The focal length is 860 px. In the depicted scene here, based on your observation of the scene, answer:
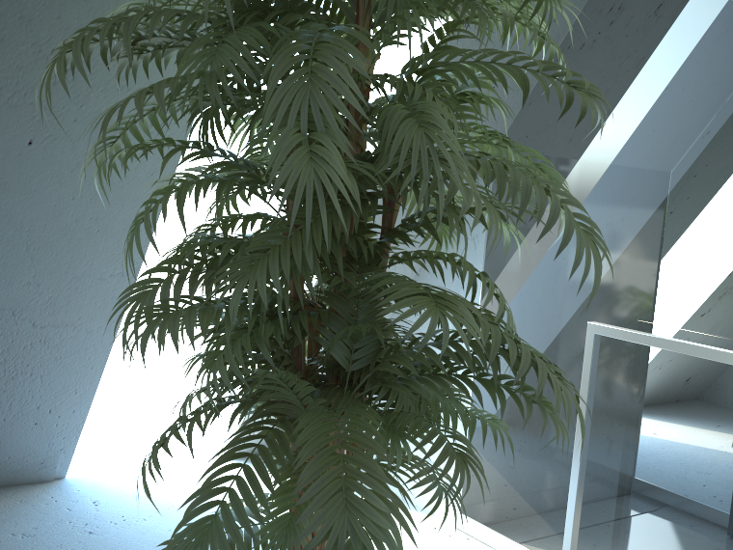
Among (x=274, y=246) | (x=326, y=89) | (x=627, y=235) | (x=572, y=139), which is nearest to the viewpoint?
(x=326, y=89)

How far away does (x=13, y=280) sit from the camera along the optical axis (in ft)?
8.08

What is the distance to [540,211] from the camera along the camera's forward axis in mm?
1308

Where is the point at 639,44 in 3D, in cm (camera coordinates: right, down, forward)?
(79, -66, 248)

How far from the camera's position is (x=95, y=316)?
2712mm

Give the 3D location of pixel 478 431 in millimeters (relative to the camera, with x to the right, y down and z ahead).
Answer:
(395, 551, 3002)

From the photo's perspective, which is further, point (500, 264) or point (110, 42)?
point (500, 264)

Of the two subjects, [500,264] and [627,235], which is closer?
[627,235]

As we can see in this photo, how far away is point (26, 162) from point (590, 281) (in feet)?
5.38

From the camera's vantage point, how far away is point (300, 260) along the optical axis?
4.45 feet

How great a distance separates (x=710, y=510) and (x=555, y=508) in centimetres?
55

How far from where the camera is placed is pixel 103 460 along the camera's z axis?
344 centimetres

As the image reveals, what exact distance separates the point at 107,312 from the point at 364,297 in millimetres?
1404

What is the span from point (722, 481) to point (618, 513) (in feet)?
1.20

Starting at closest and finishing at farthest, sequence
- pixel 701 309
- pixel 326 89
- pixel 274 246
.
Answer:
pixel 326 89 < pixel 274 246 < pixel 701 309

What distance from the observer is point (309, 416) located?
4.54ft

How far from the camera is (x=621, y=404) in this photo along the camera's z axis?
98.8 inches

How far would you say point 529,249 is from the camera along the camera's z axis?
111 inches

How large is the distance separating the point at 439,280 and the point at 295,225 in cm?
166

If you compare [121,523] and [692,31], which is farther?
[121,523]

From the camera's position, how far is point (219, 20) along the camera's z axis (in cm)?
142

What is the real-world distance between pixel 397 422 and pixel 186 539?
0.39m

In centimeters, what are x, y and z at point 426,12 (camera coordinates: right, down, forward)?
(10, -45, 145)
